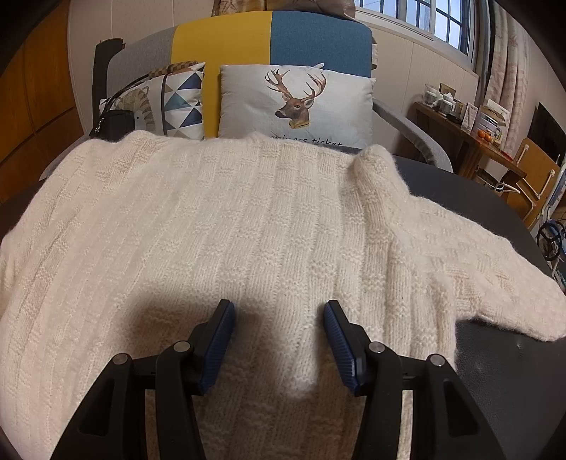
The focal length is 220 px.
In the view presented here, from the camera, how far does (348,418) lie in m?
0.077

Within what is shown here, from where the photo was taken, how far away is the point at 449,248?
0.142m

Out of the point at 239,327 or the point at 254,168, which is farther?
the point at 254,168

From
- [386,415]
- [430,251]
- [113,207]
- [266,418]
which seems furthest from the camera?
[113,207]

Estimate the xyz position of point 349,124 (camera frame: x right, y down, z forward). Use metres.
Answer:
(0.222, -0.388, 0.589)

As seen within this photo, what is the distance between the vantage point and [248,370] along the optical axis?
94mm

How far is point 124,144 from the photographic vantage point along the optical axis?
0.624ft

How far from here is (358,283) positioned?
0.125 meters

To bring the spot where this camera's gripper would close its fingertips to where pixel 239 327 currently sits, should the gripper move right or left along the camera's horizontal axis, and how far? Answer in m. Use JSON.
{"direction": "left", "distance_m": 0.022}

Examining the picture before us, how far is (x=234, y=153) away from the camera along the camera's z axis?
0.692ft

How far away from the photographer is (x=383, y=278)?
0.405ft

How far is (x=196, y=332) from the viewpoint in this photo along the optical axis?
0.278ft

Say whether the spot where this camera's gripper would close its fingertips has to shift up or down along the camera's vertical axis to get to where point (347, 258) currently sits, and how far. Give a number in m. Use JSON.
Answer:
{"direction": "up", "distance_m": 0.029}

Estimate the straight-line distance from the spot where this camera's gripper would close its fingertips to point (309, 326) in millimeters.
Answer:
25

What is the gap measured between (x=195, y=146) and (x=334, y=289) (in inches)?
8.47

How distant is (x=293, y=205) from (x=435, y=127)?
1.227 metres

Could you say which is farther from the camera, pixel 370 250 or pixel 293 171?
pixel 293 171

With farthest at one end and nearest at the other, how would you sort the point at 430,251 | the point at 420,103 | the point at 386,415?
the point at 420,103
the point at 430,251
the point at 386,415

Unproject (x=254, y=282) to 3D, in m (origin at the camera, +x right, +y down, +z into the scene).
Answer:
(-0.014, 0.020, 0.125)

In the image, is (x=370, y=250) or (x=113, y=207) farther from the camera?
(x=113, y=207)

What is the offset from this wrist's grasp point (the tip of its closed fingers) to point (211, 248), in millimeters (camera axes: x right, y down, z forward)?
(-46, -35, 11)

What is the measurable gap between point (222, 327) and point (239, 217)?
0.089 meters

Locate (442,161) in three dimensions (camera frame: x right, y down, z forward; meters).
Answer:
(0.367, -0.192, 0.363)

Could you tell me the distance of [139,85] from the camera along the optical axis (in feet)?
1.645

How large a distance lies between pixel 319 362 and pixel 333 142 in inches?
26.32

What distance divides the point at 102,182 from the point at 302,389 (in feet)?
0.861

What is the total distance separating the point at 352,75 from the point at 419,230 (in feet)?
2.281
